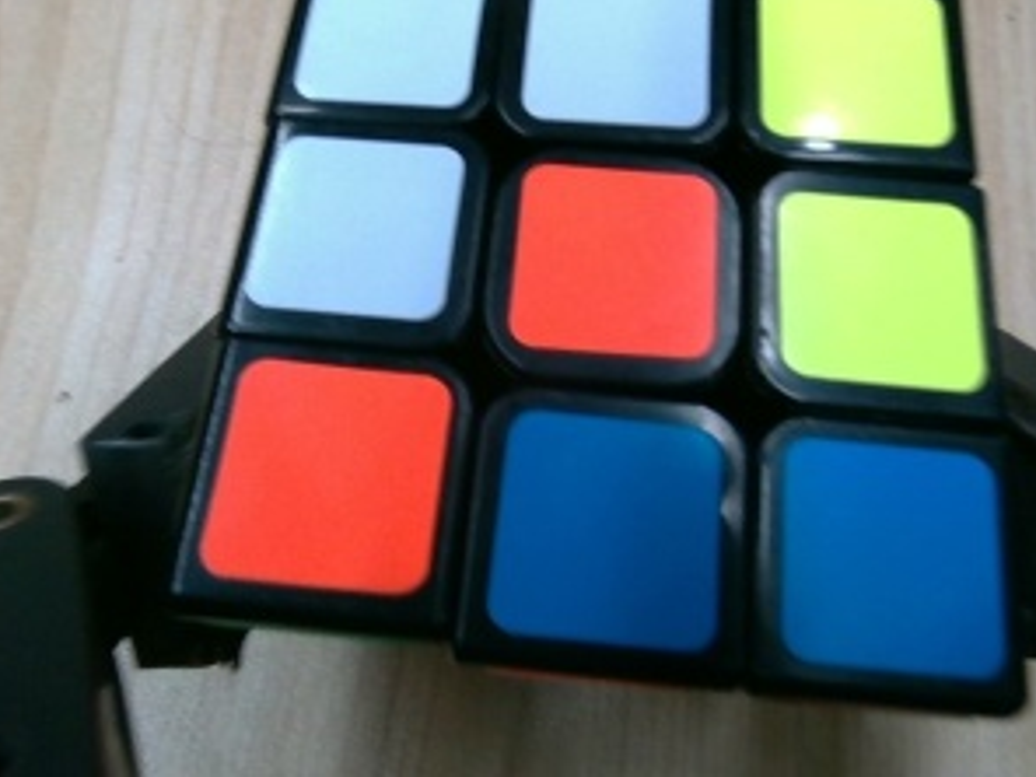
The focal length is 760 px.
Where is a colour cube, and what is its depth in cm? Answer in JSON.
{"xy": [600, 449], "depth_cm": 5.7}
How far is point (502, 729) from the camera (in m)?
0.098
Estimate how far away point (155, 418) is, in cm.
6.7
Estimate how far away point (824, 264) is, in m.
0.062
